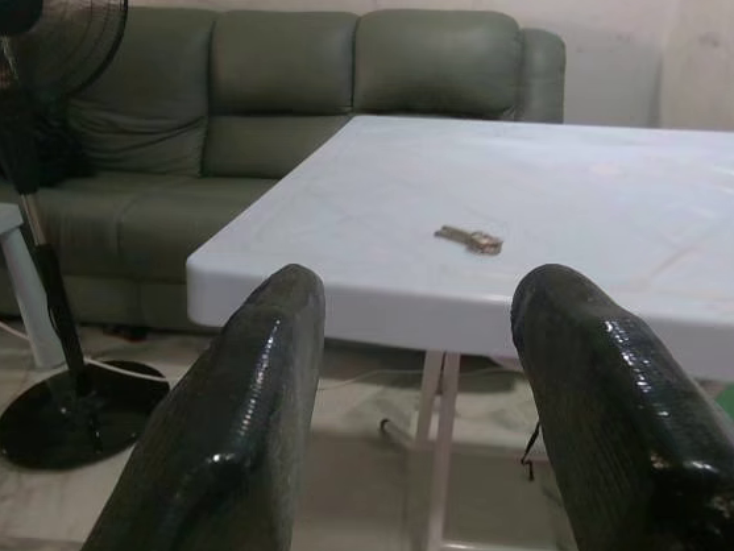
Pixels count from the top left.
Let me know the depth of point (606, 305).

78 millimeters

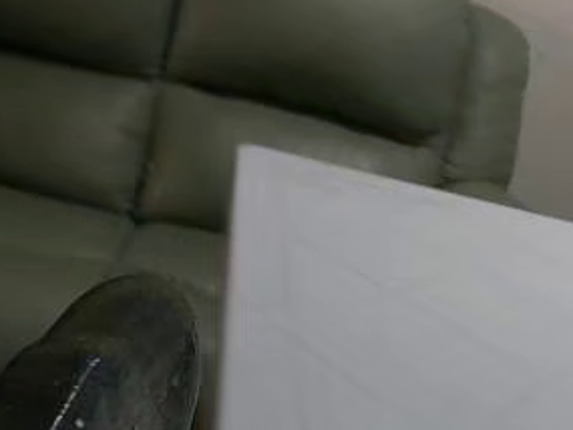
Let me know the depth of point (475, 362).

416 millimeters

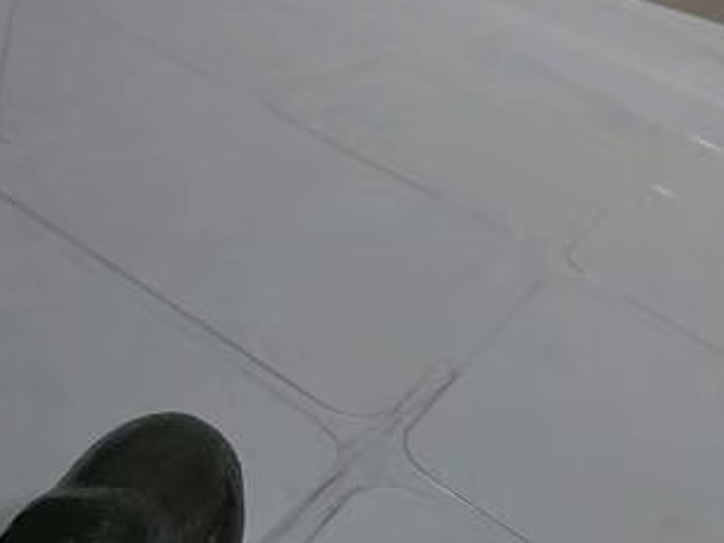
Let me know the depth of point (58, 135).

240 millimeters

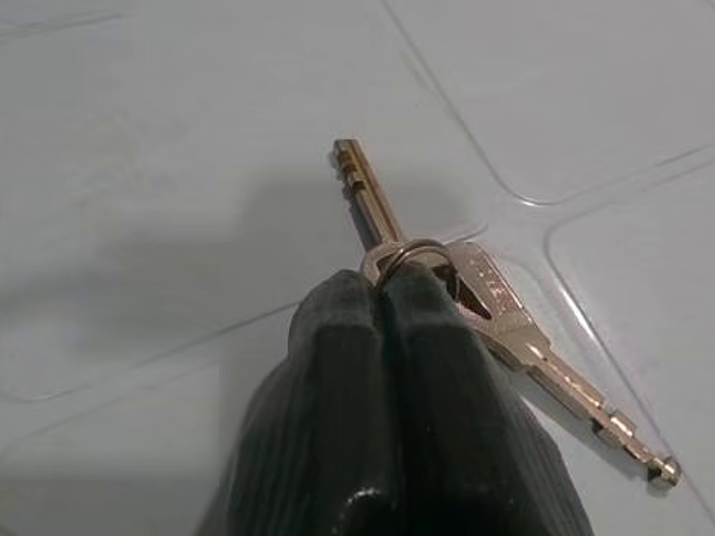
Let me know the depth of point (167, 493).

91 millimeters

